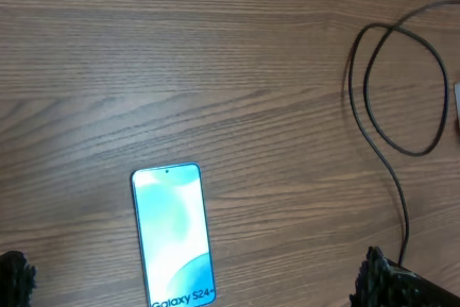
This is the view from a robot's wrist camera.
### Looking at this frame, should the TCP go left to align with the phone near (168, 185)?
yep

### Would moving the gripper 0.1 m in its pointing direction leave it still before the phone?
yep

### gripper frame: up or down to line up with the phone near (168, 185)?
down

